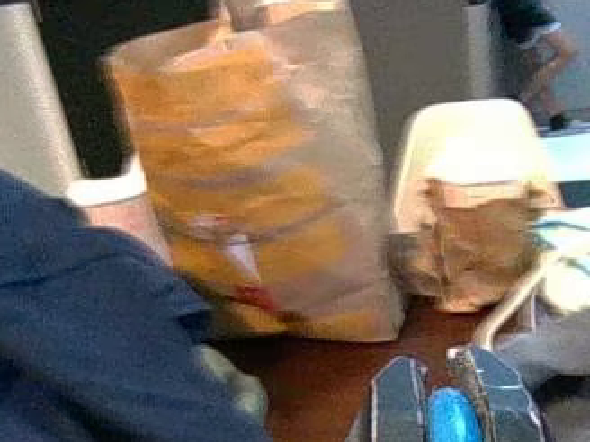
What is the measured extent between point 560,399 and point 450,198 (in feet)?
1.05

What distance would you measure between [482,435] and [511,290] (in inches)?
22.16

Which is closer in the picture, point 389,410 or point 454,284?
point 389,410

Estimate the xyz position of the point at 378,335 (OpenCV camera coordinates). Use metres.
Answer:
(0.070, 0.095, 0.601)

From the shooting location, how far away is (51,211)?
0.47 meters

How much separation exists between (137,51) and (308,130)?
15.0cm

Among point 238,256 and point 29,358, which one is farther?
point 238,256

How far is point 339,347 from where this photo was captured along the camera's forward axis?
602 mm

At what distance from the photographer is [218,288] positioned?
610 millimetres

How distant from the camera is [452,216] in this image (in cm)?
60.7

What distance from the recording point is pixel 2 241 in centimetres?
41.7

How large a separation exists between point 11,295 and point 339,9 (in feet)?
1.17

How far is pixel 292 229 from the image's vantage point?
1.837 feet

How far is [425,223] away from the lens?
648 mm

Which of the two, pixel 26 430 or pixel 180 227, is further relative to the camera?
pixel 180 227

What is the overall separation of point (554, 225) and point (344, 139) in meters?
0.22

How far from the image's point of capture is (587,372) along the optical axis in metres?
0.29

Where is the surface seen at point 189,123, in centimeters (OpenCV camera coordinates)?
(-7.0, -6.7, 52.7)

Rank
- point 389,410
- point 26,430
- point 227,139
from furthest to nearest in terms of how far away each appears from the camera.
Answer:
point 227,139
point 26,430
point 389,410

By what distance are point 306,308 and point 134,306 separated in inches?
7.09

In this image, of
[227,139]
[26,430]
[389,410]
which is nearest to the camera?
[389,410]

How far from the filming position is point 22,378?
1.223 feet

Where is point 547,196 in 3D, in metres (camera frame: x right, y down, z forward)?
(0.228, -0.023, 0.640)
